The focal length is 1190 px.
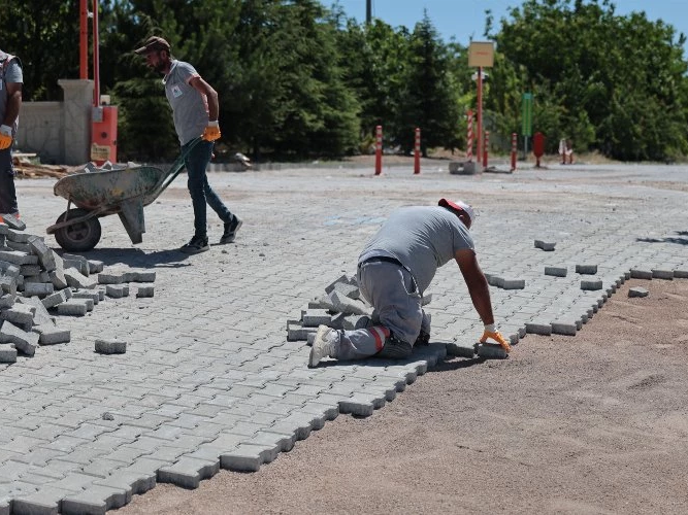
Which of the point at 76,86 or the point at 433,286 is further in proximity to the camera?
the point at 76,86

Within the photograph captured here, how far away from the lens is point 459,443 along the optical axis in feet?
18.7

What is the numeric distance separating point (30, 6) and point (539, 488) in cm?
2793

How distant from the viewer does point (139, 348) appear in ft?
24.9

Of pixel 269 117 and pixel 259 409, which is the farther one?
pixel 269 117

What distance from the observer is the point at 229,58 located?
103 ft

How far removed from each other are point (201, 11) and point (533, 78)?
90.4ft

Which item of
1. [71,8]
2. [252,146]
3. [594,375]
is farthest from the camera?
[252,146]

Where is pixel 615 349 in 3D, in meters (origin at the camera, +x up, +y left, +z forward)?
(-0.61, -1.79, 7.86)

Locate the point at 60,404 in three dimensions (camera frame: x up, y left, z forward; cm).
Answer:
(-77, 149, 620)

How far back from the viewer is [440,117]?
41758mm

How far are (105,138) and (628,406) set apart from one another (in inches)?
782

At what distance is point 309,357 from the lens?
23.4ft

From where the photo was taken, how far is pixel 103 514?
15.2ft

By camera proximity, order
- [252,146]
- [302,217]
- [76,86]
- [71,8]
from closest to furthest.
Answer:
1. [302,217]
2. [76,86]
3. [71,8]
4. [252,146]

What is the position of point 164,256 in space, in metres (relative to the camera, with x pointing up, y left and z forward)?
(0.00, 1.73, 11.39)

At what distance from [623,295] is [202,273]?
365 centimetres

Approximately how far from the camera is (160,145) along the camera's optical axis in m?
31.3

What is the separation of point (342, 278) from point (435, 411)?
2.37 m

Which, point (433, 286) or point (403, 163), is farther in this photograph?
point (403, 163)

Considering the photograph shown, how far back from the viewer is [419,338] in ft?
25.3

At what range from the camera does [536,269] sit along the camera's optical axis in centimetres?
1098

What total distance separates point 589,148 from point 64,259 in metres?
45.4
